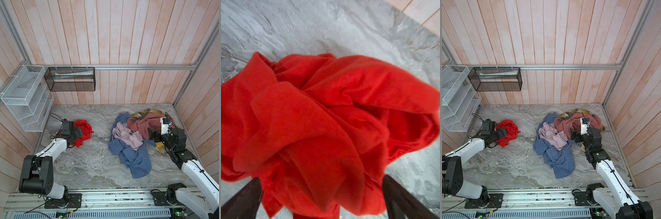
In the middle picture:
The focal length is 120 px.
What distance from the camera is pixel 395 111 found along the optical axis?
142 millimetres

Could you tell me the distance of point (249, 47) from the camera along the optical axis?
0.565ft

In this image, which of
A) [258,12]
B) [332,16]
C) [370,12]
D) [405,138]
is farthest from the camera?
[370,12]

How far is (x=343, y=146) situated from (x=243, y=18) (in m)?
0.226

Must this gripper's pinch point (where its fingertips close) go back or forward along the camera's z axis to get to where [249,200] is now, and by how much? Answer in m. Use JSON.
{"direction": "back", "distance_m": 0.020}

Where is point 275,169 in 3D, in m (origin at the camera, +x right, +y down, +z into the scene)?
(-0.055, 0.055, 0.117)

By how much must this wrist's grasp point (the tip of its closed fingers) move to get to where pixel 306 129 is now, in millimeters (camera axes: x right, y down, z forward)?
(-10, -39, -4)

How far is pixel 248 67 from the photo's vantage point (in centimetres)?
12.6

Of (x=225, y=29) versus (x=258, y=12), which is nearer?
(x=225, y=29)

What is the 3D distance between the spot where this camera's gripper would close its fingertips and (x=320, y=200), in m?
0.010

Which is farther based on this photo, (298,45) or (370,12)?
(370,12)

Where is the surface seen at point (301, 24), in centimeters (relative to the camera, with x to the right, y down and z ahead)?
(-5.1, -13.5, 20.8)

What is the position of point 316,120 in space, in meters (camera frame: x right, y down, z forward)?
(-0.011, 0.008, 0.089)

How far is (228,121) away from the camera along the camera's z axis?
0.394 feet

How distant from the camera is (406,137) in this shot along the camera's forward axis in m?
0.144

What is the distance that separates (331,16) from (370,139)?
0.226 m

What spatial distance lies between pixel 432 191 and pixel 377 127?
0.201m

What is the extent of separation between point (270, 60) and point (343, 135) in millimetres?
156

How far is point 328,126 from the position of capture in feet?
0.295

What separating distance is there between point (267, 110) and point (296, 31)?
6.26 inches

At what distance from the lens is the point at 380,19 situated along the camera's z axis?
273mm

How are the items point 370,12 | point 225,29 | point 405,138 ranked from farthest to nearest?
point 370,12, point 225,29, point 405,138

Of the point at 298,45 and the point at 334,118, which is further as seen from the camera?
the point at 298,45

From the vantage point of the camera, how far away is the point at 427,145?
145 millimetres

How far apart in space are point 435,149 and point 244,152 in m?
0.306

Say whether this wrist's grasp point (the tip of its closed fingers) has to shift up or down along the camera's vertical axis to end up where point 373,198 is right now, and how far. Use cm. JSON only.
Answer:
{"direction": "down", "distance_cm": 2.6}

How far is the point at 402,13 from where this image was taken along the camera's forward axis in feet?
0.991
